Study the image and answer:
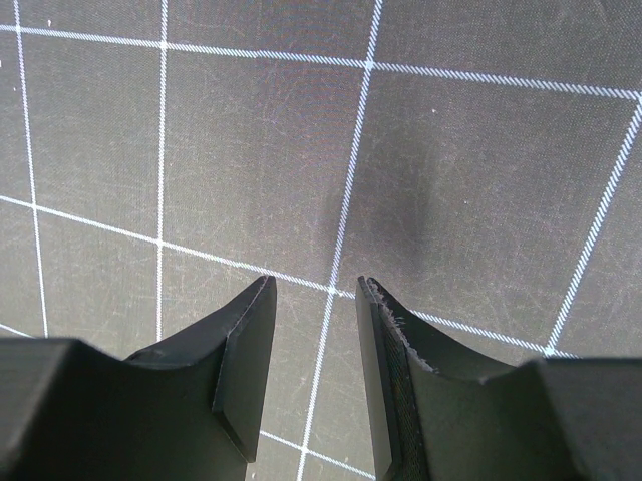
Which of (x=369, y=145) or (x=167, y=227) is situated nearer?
(x=369, y=145)

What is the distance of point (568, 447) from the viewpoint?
31mm

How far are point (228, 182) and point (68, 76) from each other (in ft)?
0.389

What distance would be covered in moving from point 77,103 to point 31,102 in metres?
0.038

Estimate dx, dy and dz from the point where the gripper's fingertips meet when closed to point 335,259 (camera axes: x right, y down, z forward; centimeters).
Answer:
(0.9, -0.8, 5.0)

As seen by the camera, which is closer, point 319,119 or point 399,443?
point 399,443

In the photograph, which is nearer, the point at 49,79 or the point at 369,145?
the point at 369,145

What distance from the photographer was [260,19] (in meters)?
0.181

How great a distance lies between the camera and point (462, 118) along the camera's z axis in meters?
0.164

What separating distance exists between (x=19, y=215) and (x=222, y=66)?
0.192 meters

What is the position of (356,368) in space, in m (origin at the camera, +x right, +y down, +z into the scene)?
(0.018, 0.069, 0.211)

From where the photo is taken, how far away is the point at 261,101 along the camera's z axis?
0.191 metres

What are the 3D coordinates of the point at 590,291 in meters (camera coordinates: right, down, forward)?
(0.113, 0.022, 0.164)

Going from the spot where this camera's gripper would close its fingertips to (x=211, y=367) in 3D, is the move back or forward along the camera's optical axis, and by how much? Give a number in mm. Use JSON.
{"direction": "back", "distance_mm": 84}

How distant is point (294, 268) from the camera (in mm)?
208

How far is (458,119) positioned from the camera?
0.164 m

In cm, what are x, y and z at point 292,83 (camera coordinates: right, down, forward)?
(-1.4, -7.3, 18.4)

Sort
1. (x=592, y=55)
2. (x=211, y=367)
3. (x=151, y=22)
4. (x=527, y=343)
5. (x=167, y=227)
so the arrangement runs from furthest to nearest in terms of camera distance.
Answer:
(x=167, y=227)
(x=151, y=22)
(x=527, y=343)
(x=592, y=55)
(x=211, y=367)

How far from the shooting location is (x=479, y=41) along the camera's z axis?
15.5 centimetres

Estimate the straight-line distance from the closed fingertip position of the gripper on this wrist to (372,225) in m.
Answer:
0.053

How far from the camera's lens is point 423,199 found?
17.7 centimetres

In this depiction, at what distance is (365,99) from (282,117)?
42 mm

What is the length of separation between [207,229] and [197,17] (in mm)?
108

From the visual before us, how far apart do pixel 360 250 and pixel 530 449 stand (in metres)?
0.158

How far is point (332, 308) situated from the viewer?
207 mm

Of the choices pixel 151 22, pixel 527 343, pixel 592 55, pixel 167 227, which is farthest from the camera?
pixel 167 227

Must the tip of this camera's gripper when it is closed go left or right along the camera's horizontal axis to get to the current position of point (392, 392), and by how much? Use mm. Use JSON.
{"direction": "right", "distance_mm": 18}
